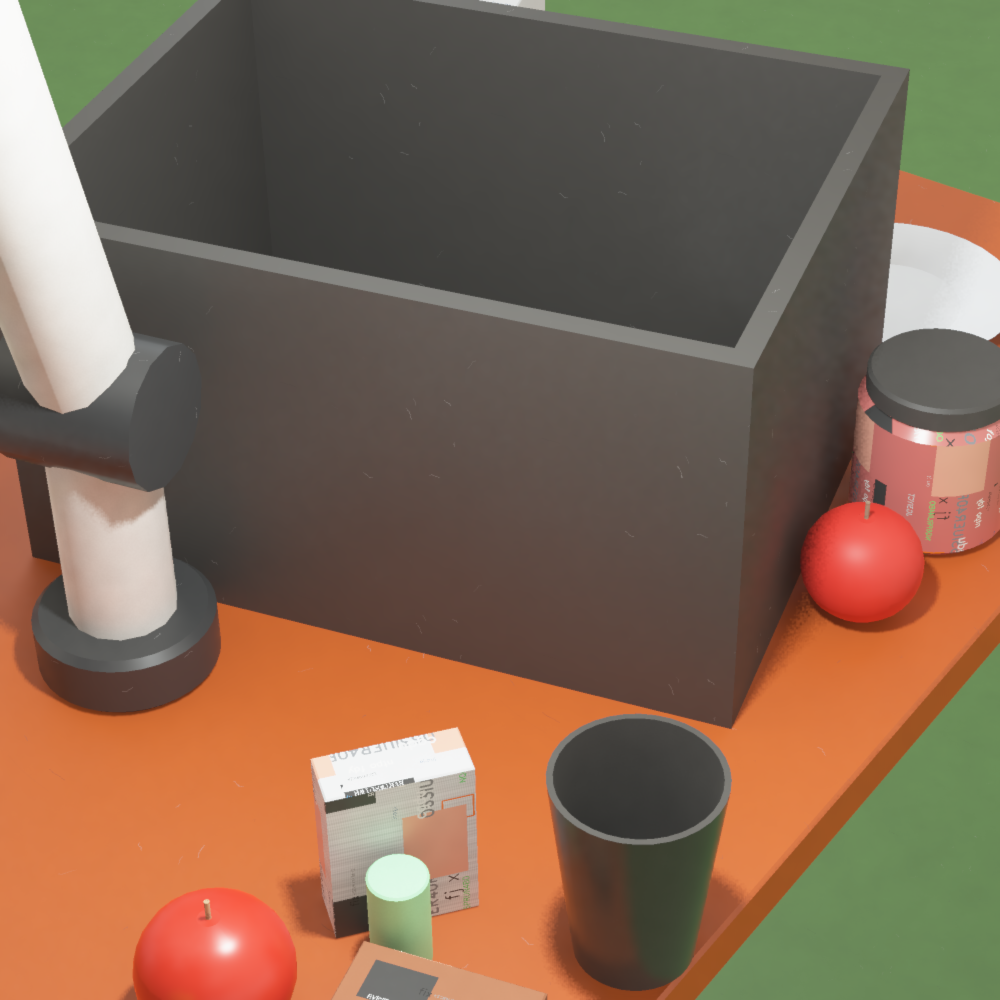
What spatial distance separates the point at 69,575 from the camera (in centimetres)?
119.6

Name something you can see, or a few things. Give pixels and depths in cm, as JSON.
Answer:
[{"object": "box", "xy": [396, 817], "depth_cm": 106.0}, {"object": "cup", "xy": [635, 881], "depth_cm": 101.3}]

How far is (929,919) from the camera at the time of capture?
2.222m

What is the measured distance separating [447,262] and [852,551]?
1.178 ft

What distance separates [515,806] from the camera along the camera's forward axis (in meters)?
1.162

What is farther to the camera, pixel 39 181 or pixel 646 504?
pixel 646 504

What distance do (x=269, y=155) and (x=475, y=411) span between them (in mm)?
386

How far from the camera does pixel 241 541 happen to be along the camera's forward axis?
125.2 centimetres

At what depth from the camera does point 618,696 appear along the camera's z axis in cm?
121.8

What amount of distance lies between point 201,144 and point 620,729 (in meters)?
0.498

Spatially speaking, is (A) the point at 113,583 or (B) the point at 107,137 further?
(B) the point at 107,137

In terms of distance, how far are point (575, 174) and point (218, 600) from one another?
12.94 inches

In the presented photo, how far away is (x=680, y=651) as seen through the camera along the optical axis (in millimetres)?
1184

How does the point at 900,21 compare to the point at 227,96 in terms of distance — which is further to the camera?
the point at 900,21

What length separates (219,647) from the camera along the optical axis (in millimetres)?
1246

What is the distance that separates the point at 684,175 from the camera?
1.364m

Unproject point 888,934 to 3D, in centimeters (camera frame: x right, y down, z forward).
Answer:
(35.8, 40.0, 220.8)

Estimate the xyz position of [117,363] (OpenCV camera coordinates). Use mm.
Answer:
(-177, -63, 1109)
